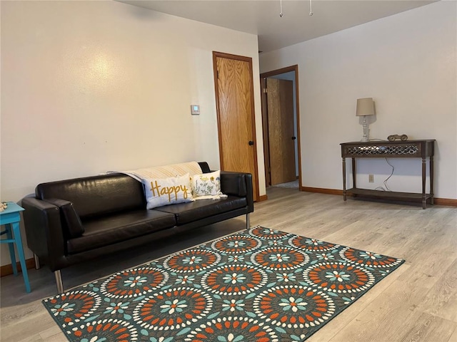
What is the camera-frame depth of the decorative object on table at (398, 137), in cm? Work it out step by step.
Edges: (387, 138), (408, 137)
Real size parallel to the image plane ~ 26.6 cm
Size in pixels = sqrt((408 - 387)**2 + (138 - 137)**2) = 21 px
Focal length ~ 310 px
Distance from the camera = focal length * real size / size in pixels = 310 * 26.6 / 21 = 392.7 cm
